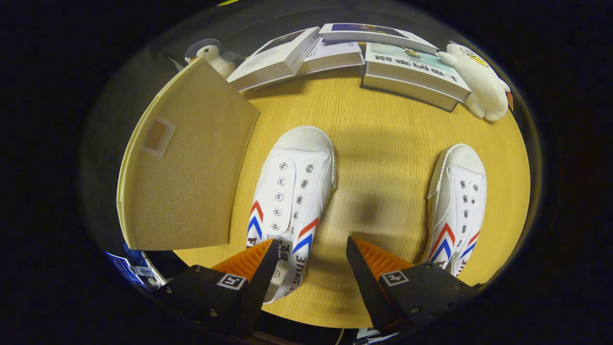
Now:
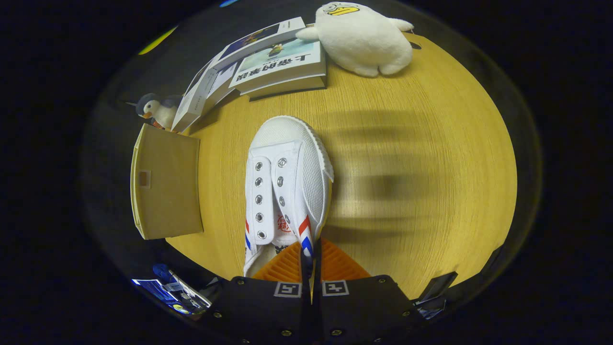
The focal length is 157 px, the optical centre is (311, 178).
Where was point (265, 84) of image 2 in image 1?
[405, 79]
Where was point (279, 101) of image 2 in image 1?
[405, 103]
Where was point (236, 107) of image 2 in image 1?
[338, 87]
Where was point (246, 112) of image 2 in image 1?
[355, 98]
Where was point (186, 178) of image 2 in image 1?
[227, 157]
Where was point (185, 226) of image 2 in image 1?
[206, 238]
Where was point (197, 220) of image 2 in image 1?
[225, 225]
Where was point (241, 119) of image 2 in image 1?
[349, 103]
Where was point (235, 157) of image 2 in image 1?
[338, 150]
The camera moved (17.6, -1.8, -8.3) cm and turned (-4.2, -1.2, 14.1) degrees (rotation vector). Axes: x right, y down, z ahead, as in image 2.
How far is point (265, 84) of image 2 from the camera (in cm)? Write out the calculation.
Same point in image 1: (405, 79)
Lens distortion: too large to triangulate
Depth by eye ≈ 21.9 cm
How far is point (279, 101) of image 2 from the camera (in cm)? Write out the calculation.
Same point in image 1: (405, 103)
Lens distortion: too large to triangulate
Depth by eye ≈ 26.0 cm
